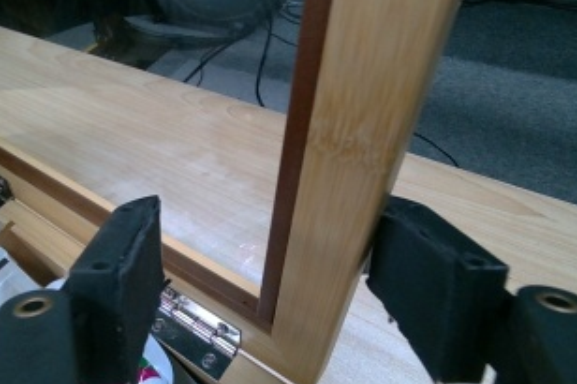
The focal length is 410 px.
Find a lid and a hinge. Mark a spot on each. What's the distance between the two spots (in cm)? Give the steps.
Lid: at (109, 133), depth ≈ 33.9 cm
Hinge: at (190, 330), depth ≈ 14.9 cm
Difference in the image plane ≈ 13.2 cm
Depth difference = 33.9 - 14.9 = 19.0 cm
Distance = √(difference in the image plane² + depth difference²) = √(13.2² + 19.0²) = 23.1 cm
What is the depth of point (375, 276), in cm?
9.1
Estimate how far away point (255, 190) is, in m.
0.285
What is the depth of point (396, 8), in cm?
5.6
